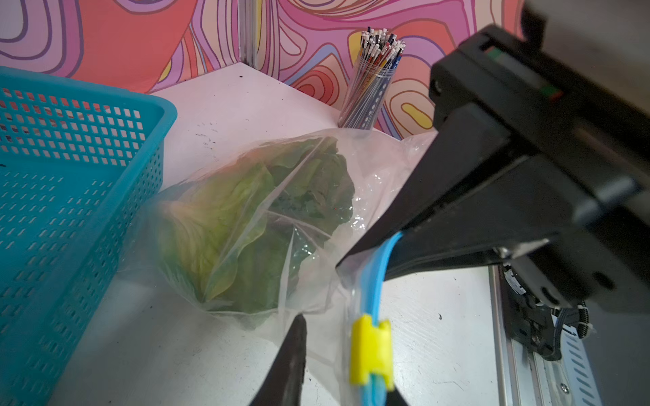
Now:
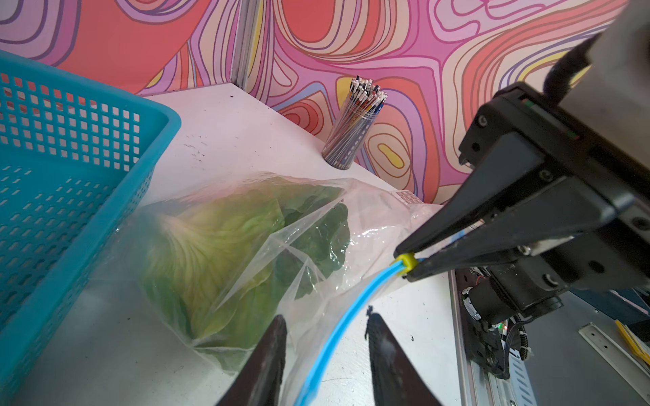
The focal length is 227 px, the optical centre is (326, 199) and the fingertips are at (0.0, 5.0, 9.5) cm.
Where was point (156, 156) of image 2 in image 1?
[153, 148]
